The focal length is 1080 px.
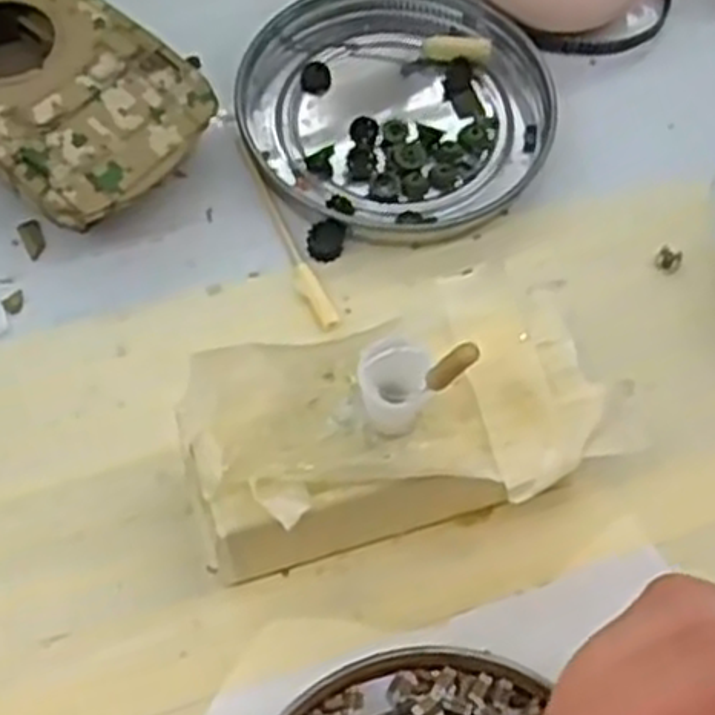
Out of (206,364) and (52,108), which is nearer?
(206,364)

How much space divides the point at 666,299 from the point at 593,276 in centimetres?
1.9

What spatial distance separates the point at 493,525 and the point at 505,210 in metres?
0.083

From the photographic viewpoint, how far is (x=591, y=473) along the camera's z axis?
23.8 centimetres

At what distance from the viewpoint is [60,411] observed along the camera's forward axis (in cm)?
24.2

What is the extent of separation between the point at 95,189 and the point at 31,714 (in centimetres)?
11.3

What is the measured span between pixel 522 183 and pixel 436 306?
69 mm

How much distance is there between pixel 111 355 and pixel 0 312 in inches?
1.14

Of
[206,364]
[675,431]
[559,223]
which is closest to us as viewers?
[206,364]

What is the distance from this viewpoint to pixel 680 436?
0.801ft

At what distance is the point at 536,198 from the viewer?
27.3 centimetres

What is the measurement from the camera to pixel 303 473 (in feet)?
0.652

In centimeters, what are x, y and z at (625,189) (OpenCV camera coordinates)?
(6.9, -4.3, 27.7)

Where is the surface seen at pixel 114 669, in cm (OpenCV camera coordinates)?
(-4.9, 6.3, 21.7)

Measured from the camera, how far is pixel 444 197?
0.270 meters

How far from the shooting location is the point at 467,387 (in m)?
0.210

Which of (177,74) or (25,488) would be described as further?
(177,74)

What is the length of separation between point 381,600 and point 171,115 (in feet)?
0.399

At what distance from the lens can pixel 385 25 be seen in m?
0.296

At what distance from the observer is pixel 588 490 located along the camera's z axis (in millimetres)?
237

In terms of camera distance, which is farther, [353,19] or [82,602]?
[353,19]

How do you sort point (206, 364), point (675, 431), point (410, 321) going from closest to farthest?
1. point (206, 364)
2. point (410, 321)
3. point (675, 431)

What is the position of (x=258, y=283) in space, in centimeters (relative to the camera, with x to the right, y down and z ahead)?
(-2.4, -1.8, 25.7)
